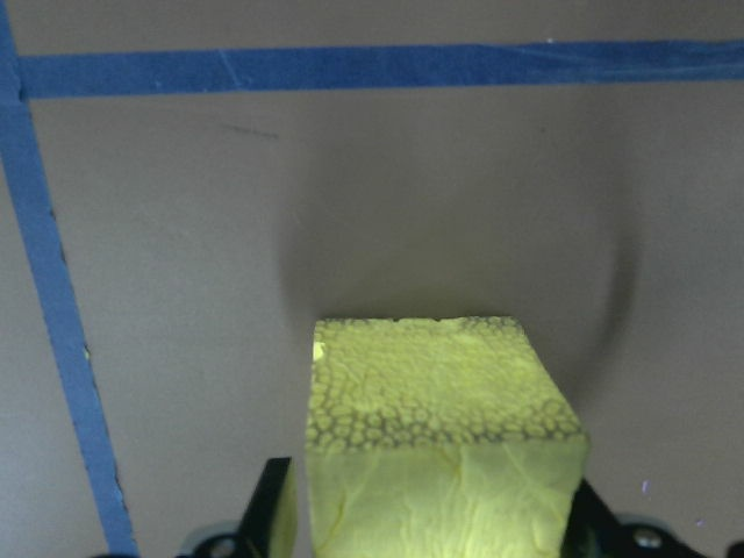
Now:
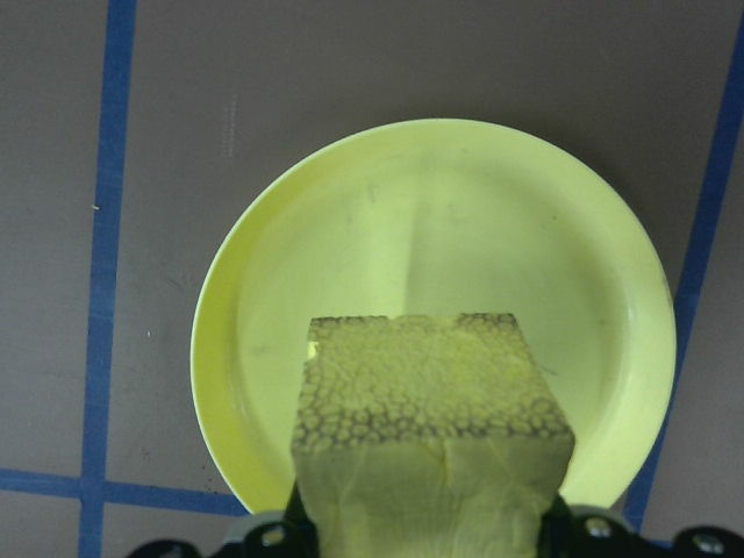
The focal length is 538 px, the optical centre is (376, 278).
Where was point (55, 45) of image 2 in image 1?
out of view
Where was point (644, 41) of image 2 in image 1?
out of view
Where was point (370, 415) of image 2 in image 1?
moved
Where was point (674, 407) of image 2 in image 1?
out of view
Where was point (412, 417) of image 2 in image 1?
moved
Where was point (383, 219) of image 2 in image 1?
out of view
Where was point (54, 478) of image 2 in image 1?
out of view
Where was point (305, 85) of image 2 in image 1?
out of view
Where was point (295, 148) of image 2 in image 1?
out of view
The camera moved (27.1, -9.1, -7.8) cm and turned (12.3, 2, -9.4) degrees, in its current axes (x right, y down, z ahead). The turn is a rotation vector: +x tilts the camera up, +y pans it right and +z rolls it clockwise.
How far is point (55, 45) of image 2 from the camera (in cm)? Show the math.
In image 1: out of view, so can't triangulate
Depth ≈ 19.7 cm
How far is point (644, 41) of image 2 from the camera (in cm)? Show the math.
In image 1: out of view, so can't triangulate
Depth ≈ 20.4 cm
